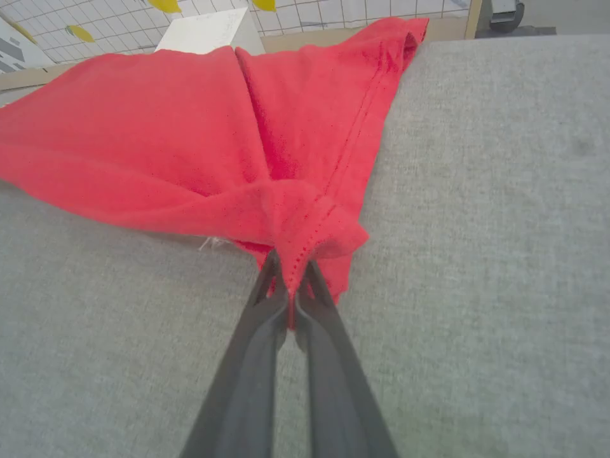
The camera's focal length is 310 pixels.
<question>Find the depth of the garment seen at column 157, row 140.</question>
<answer>18.1 cm</answer>
<question>At what distance from the camera does the spot at pixel column 82, row 42 appear?</question>
<answer>87.1 cm</answer>
<question>Which of these is closer to the viewer: the spot at pixel column 382, row 390 or the spot at pixel column 37, row 308?</question>
<answer>the spot at pixel column 382, row 390</answer>
<question>Which of these two is further from the camera: the spot at pixel column 325, row 111, the spot at pixel column 185, row 402?</question>
<answer>the spot at pixel column 325, row 111</answer>
<question>How far into the scene is the spot at pixel column 32, row 201, counting from the camera?</question>
<answer>23.2 cm</answer>
<question>What's the distance from my viewpoint to the spot at pixel column 509, row 422?</question>
<answer>11.2 cm</answer>
